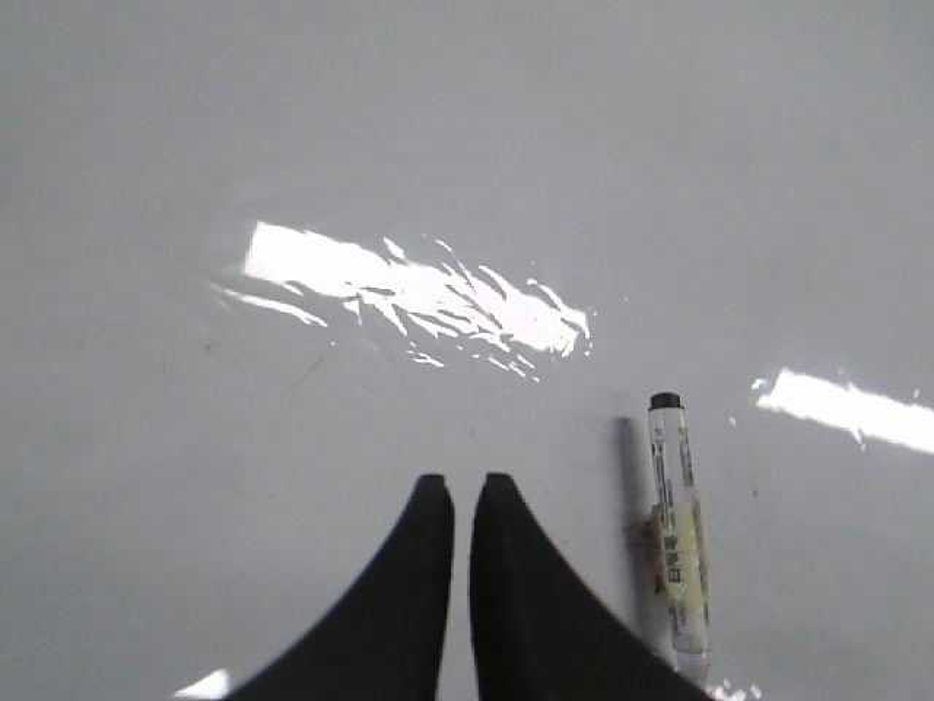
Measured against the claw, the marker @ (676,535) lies right.
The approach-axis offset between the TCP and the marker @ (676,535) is 15.9 centimeters.
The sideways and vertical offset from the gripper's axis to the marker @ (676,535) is 9.2 centimeters right and 12.2 centimeters down.
